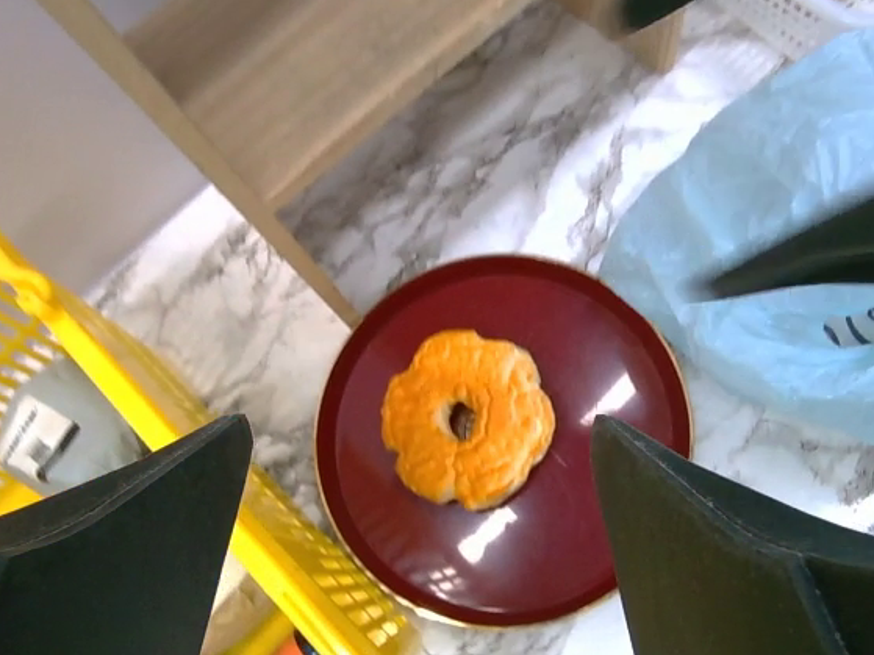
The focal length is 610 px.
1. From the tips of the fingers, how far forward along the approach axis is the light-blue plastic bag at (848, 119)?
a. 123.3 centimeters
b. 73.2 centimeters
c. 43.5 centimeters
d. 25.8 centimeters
d. 25.8 centimeters
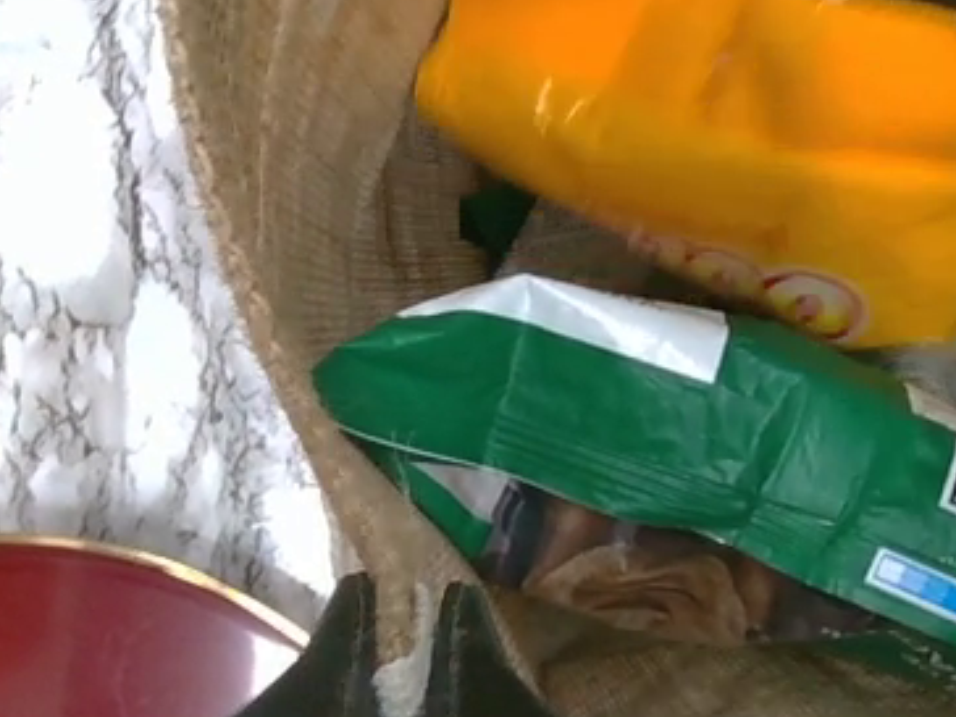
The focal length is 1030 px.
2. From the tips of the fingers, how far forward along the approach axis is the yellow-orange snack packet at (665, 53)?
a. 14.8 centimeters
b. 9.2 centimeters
b. 9.2 centimeters
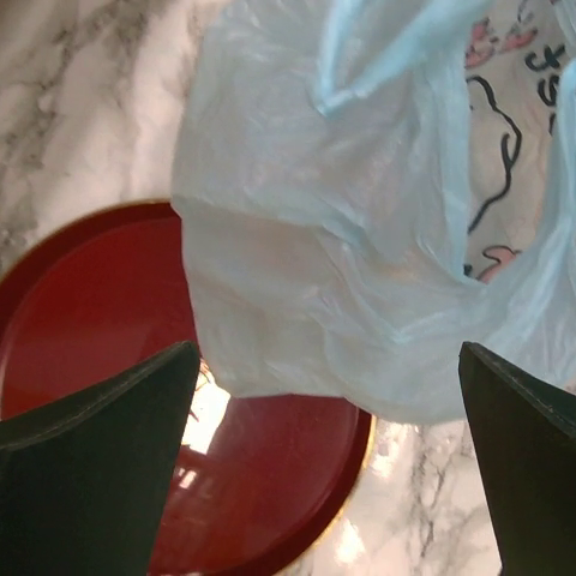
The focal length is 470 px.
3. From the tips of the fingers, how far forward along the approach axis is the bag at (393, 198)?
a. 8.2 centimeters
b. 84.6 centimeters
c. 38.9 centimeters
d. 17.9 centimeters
a. 8.2 centimeters
